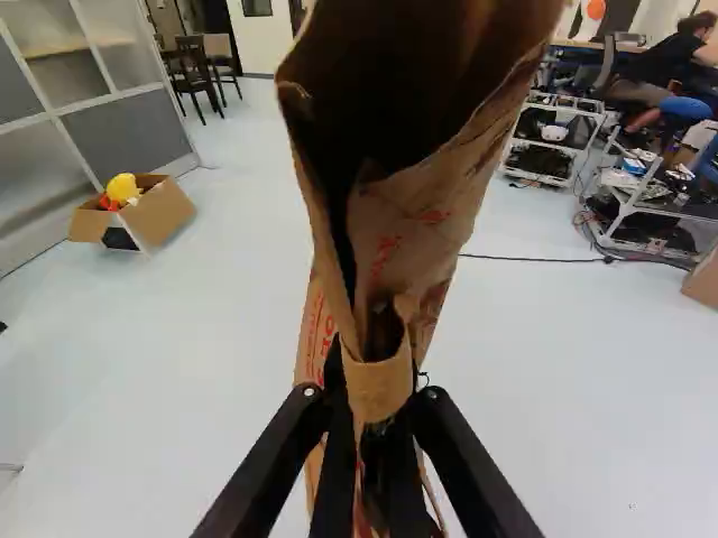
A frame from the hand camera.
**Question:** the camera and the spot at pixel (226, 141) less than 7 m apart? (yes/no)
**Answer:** Yes.

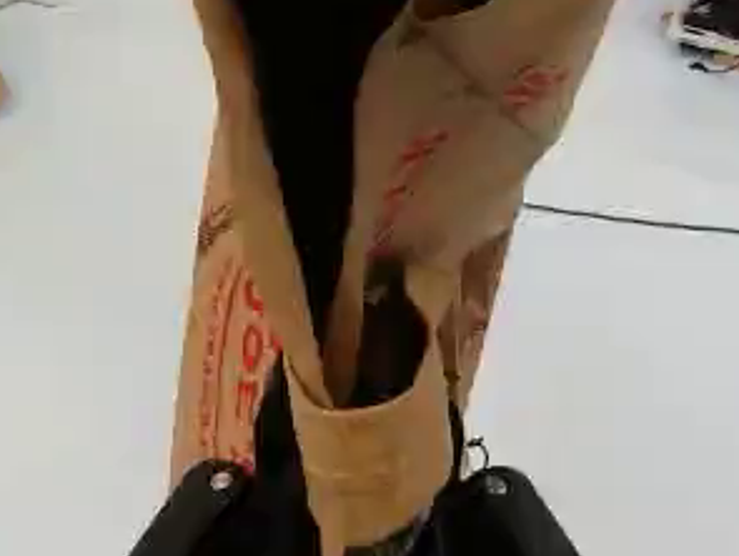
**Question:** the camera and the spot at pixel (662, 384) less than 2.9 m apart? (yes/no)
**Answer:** Yes.

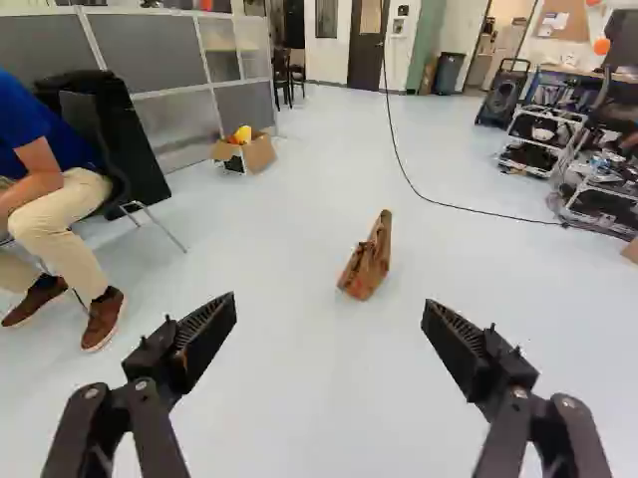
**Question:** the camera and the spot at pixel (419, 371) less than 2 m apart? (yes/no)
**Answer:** Yes.

